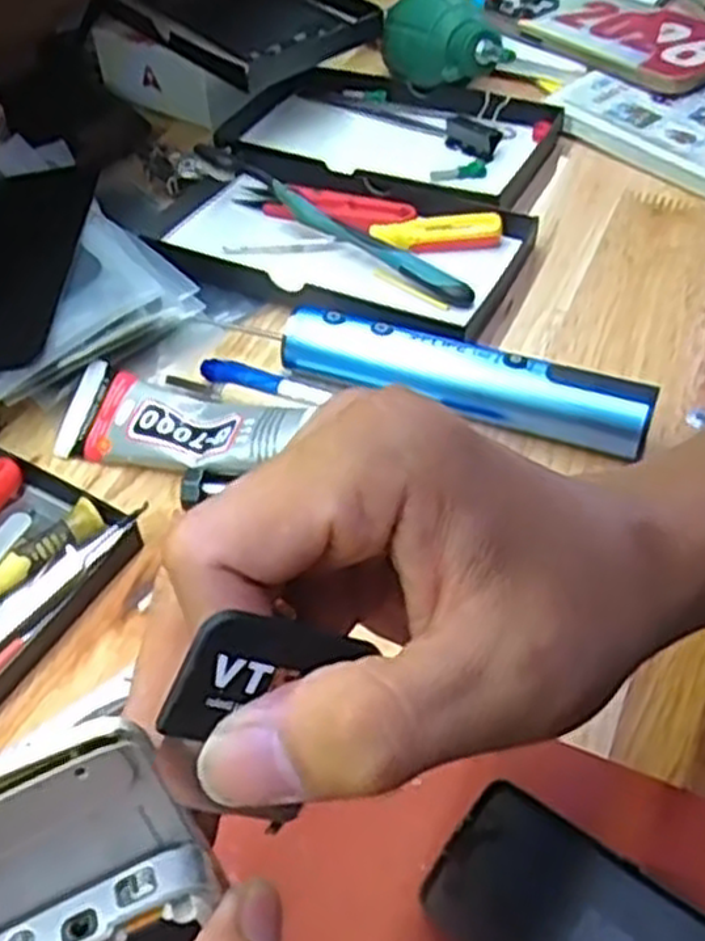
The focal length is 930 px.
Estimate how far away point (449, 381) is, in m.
0.378
